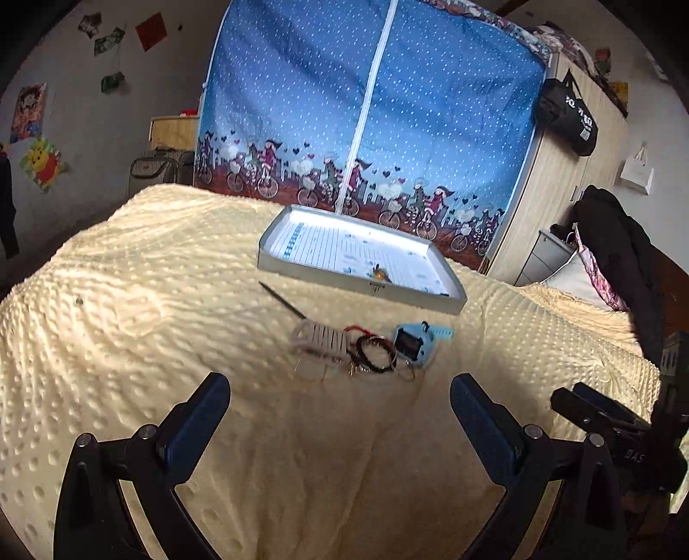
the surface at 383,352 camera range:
320 millimeters
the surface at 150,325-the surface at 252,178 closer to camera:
the surface at 150,325
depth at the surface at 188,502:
99 millimeters
